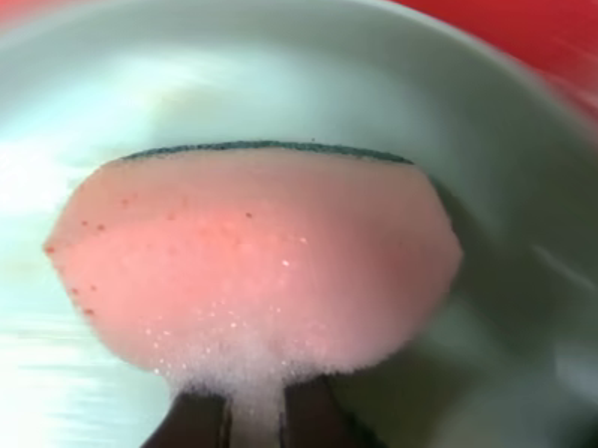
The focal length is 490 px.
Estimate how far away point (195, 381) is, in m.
0.078
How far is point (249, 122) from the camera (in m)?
0.096
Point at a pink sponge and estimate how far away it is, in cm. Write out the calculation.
Pixel: (255, 261)
Edge pixels: (251, 149), (257, 381)
Span in the image = √((257 − 251)² + (381 − 149)²) = 232 px
Actual span ≈ 4.0 cm
Depth = focal length × actual span ÷ span in the image = 490 × 4.0 ÷ 232 = 8.4 cm
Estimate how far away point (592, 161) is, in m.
0.108
